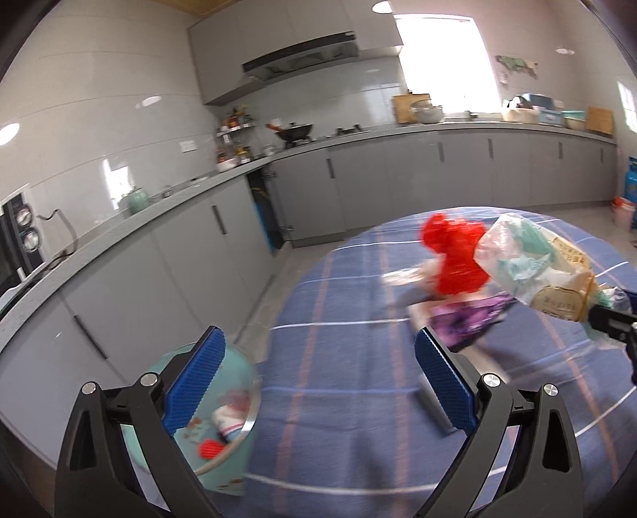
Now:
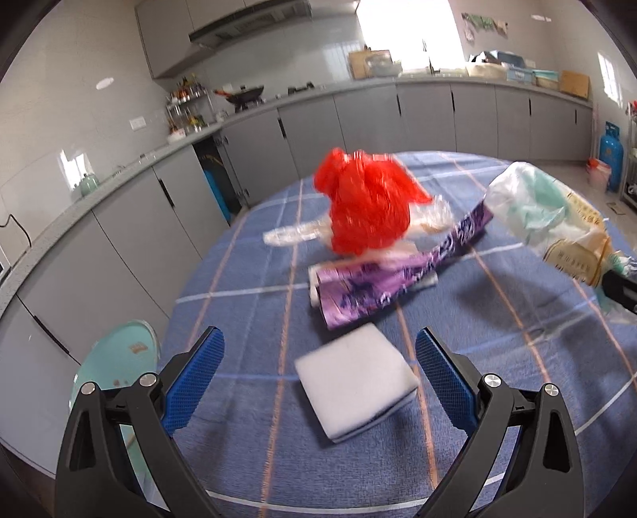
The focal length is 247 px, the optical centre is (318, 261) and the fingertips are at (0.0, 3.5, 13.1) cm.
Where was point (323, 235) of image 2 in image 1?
[421, 280]
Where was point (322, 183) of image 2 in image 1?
[427, 239]
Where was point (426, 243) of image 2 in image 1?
[494, 288]
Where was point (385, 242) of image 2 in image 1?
[474, 287]
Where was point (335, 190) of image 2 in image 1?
[445, 247]
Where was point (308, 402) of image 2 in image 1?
[432, 407]
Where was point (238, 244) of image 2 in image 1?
[332, 281]
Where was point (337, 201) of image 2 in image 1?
[451, 256]
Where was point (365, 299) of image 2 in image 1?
[460, 329]
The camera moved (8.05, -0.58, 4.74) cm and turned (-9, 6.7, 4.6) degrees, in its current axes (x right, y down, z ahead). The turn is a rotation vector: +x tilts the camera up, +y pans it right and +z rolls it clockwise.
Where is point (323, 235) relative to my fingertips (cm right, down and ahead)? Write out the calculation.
In image 1: (421, 280)
Lens distortion: too large to triangulate
Depth by eye ≈ 22.5 cm
Right of the camera = (x − centre x) × depth ÷ focal length = (323 − 318) × 22.5 ÷ 247 = 0.5 cm
Down from the camera = (y − centre y) × depth ÷ focal length = (235 − 261) × 22.5 ÷ 247 = -2.4 cm
From the fingertips = (right, down, depth) − fingertips = (0.5, -2.4, 22.5) − (0.0, 3.5, 13.1) = (0.5, -5.9, 9.4) cm
Between the fingers? no
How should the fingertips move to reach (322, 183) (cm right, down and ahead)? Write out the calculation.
In image 1: (427, 239)
Lens distortion: too large to triangulate
Depth by eye ≈ 17.4 cm
Right of the camera ≈ 0.3 cm
Down from the camera ≈ -5.8 cm
From the fingertips = (right, down, depth) − fingertips = (0.3, -5.8, 17.4) − (0.0, 3.5, 13.1) = (0.3, -9.3, 4.3) cm
Between the fingers? no
